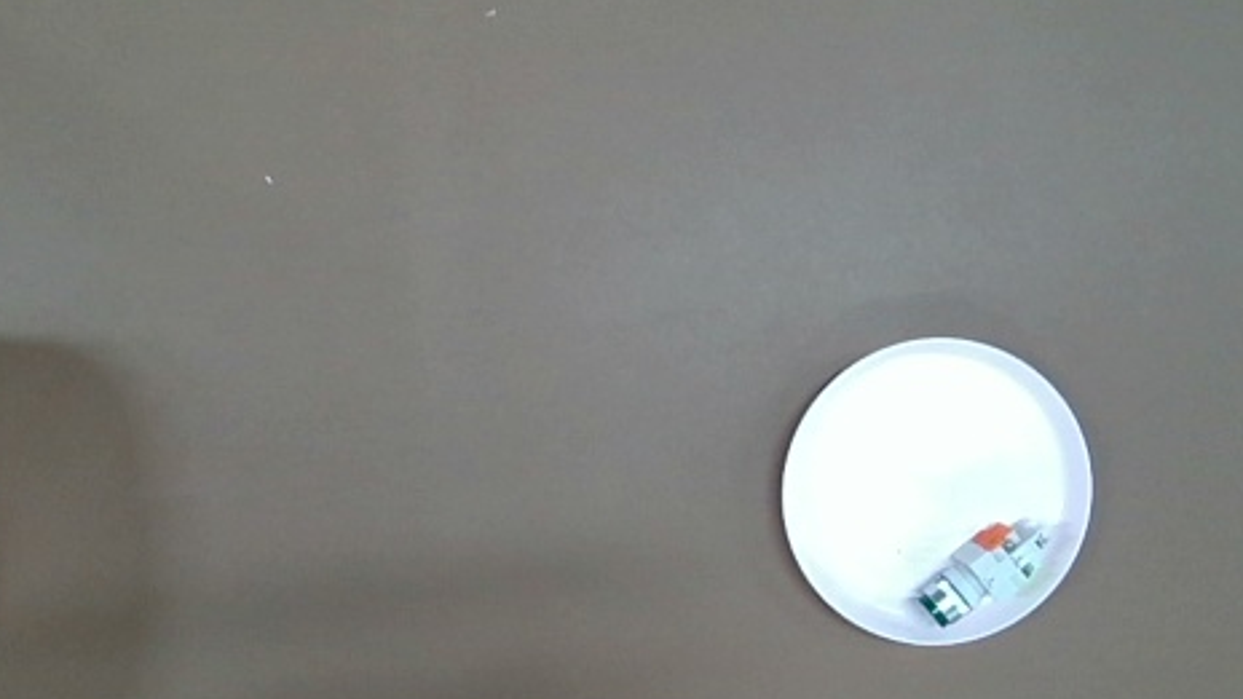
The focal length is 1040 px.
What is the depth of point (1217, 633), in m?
0.641
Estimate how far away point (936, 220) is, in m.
0.624
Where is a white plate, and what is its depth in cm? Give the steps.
Pixel: (938, 437)
Edges: (783, 491), (1091, 491)
Apparent size = 1091 - 783 = 308 px
Actual size ≈ 18.5 cm
Depth = focal length × actual size / apparent size = 1040 × 18.5 / 308 = 62.5 cm
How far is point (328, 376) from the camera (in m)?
0.640
